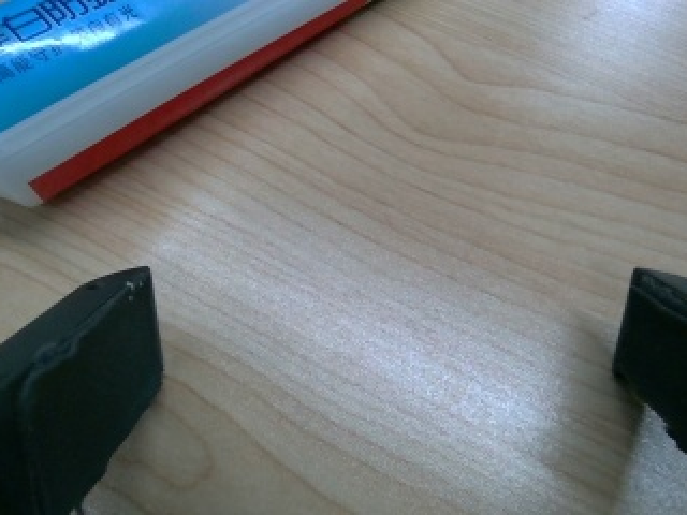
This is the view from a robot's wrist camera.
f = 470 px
What's the camera's distance to the tube located at (95, 76)? Use cm.
=> Its depth is about 9.7cm.
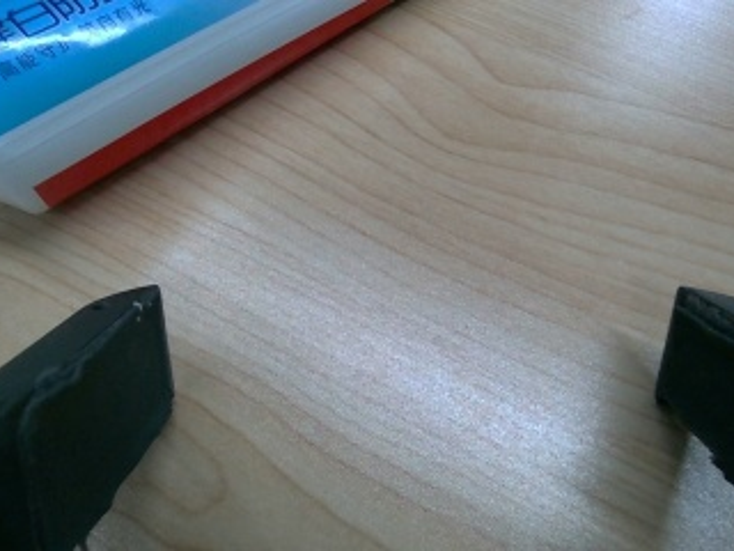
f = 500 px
What's the camera's distance to the surface at (74, 354)? Use cm.
=> Its depth is about 6.2cm.
